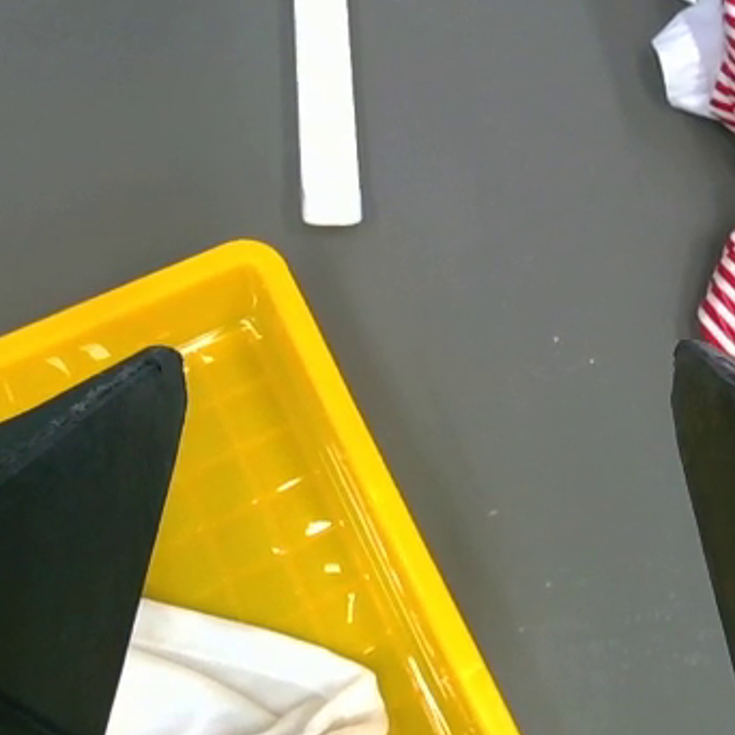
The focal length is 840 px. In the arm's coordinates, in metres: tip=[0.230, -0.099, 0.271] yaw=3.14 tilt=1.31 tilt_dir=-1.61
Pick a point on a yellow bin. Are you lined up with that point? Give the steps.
Yellow bin: at (286, 531)
Spot straight below the gripper: (353, 526)
Error right in the picture ≈ -0.028 m
Error up in the picture ≈ 0.000 m
Picture right, in the arm's axes = (cos(yaw), sin(yaw)) = (cos(3.14), sin(3.14)) = (-1.000, 0.002)
Picture up, in the arm's axes = (-sin(yaw), cos(yaw)) = (-0.002, -1.000)
Move = error right × picture right + error up × picture up = -0.028 × (-1.000, 0.002) + 0.000 × (-0.002, -1.000) = (0.028, 0.000) m
New position = tip + move = (0.230, -0.099) + (0.028, 0.000) = (0.258, -0.099) m
Length of the move = √(0.028² + 0.000²) = 0.028 m
Lined up (within 0.02 m)? 0.028 ≥ 0.02, so no
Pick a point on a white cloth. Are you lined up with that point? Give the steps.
White cloth: at (215, 695)
Spot straight below the gripper: (353, 526)
Error right in the picture ≈ -0.053 m
Error up in the picture ≈ -0.065 m
Picture right, in the arm's axes = (cos(yaw), sin(yaw)) = (cos(3.14), sin(3.14)) = (-1.000, 0.002)
Picture up, in the arm's axes = (-sin(yaw), cos(yaw)) = (-0.002, -1.000)
Move = error right × picture right + error up × picture up = -0.053 × (-1.000, 0.002) + (-0.065) × (-0.002, -1.000) = (0.053, 0.065) m
New position = tip + move = (0.230, -0.099) + (0.053, 0.065) = (0.283, -0.034) m
Length of the move = √(0.053² + 0.065²) = 0.084 m
Lined up (within 0.02 m)? 0.084 ≥ 0.02, so no
